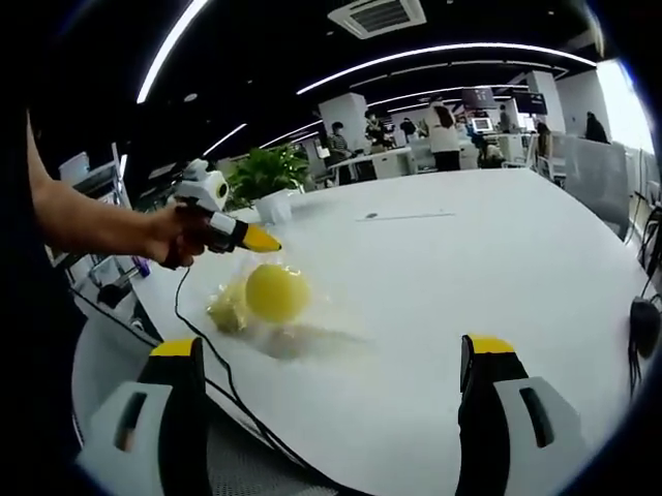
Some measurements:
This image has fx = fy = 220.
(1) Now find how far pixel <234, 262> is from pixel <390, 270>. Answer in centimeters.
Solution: 47.5cm
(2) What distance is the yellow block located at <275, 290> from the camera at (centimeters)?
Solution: 26.0cm
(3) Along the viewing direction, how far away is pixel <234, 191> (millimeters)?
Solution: 830mm
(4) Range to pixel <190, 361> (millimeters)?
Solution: 71mm
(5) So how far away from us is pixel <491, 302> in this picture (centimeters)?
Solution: 22.1cm
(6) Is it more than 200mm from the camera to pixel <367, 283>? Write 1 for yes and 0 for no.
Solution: 1
